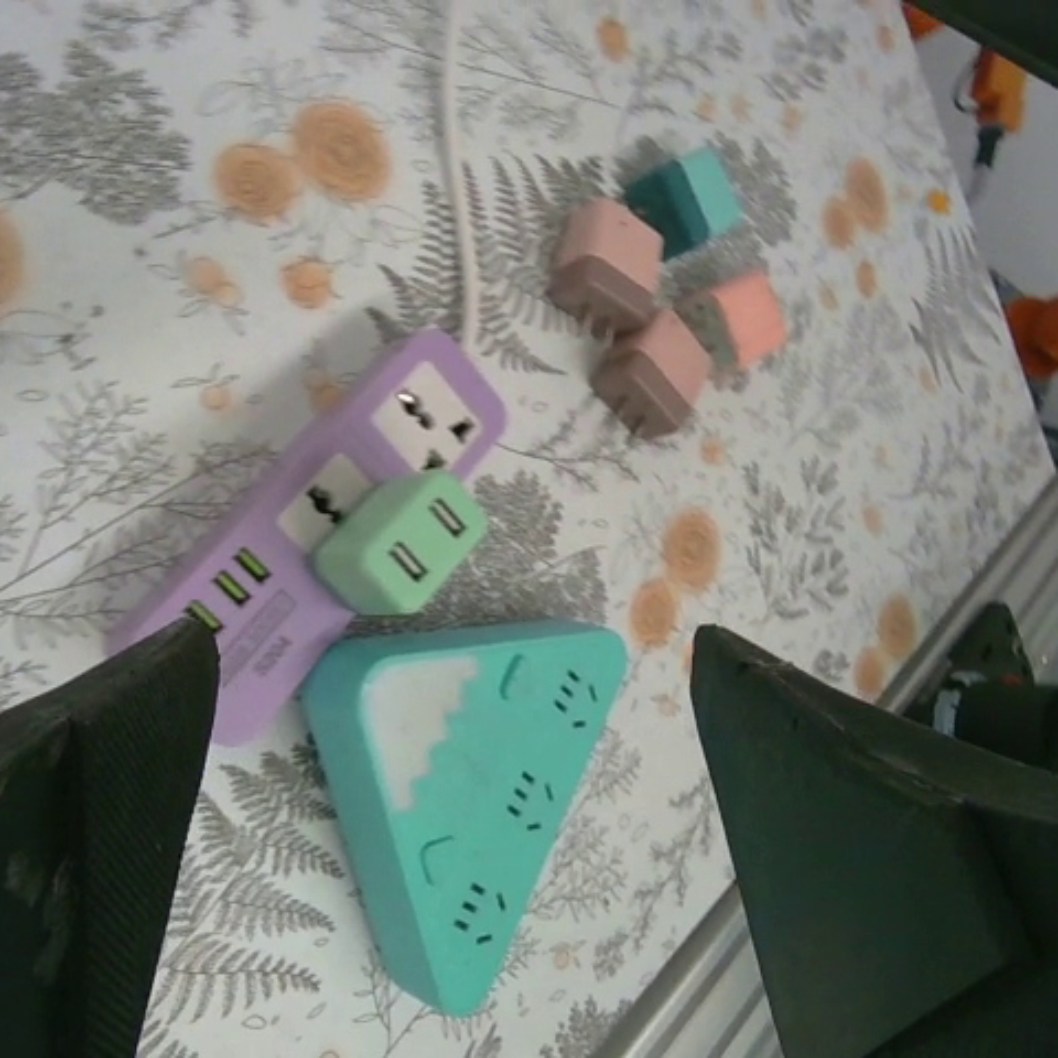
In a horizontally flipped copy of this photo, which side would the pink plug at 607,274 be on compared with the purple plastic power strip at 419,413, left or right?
left
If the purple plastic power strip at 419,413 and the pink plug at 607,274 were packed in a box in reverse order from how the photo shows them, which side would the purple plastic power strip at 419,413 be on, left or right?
right
